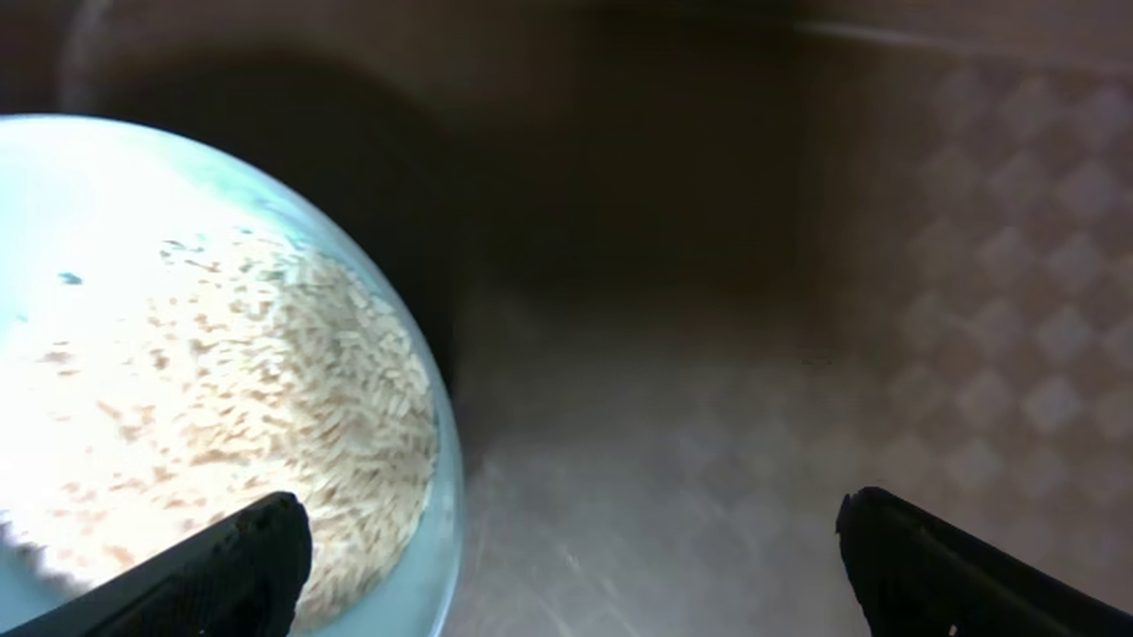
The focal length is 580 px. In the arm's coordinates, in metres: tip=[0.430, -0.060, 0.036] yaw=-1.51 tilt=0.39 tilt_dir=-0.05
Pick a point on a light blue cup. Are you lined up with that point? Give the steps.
Light blue cup: pixel (112, 184)
Going straight down, the gripper lands at: (558, 447)
Gap right in the picture ~ -0.089 m
Gap up in the picture ~ 0.057 m
Picture right, in the arm's axes = (cos(yaw), sin(yaw)) = (cos(-1.51), sin(-1.51)) = (0.061, -0.998)
Picture up, in the arm's axes = (-sin(yaw), cos(yaw)) = (0.998, 0.061)
Move = gap right * picture right + gap up * picture up = -0.089 * (0.061, -0.998) + 0.057 * (0.998, 0.061) = (0.051, 0.092) m
Target = tip + move = (0.430, -0.060) + (0.051, 0.092) = (0.481, 0.032) m
Distance to move = sqrt(0.051**2 + 0.092**2) = 0.105 m
Lined up (within 0.02 m)? 0.105 >= 0.02, so no
